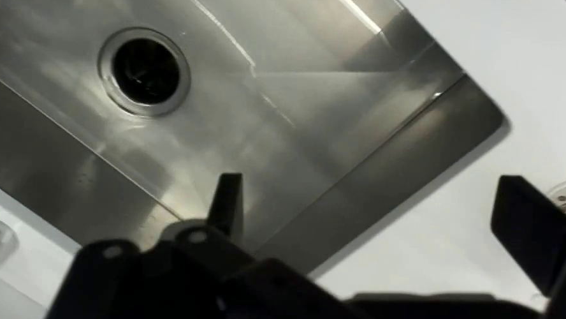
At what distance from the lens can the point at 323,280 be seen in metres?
0.491

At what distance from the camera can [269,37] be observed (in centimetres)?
55.5

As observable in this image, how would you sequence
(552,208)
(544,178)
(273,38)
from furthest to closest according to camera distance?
(273,38)
(544,178)
(552,208)

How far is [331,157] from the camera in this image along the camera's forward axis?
0.621m

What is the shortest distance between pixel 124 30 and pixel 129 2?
35mm

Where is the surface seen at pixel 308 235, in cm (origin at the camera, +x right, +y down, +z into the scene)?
(3.2, 9.4, 58.5)

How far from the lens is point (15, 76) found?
1.988ft

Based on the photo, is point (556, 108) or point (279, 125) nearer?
point (556, 108)

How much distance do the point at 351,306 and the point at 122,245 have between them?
0.177 ft

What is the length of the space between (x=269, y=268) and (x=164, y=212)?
2.011 ft

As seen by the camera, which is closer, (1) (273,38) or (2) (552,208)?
(2) (552,208)

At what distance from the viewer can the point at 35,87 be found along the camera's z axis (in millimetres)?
611

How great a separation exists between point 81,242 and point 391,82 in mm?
411

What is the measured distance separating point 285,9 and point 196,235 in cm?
46.6

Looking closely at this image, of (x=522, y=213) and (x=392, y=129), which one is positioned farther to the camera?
(x=392, y=129)

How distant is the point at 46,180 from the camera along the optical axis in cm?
56.8

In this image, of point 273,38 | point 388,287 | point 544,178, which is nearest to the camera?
point 544,178

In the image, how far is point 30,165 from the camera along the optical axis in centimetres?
56.6

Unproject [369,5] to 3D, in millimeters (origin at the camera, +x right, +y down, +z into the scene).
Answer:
(98, -175, 527)

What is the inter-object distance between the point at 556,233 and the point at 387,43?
0.449m

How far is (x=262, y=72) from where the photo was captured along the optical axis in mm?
576

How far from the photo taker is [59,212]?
0.557 metres

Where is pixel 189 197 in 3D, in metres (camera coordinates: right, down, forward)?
(-0.135, 0.055, 0.674)
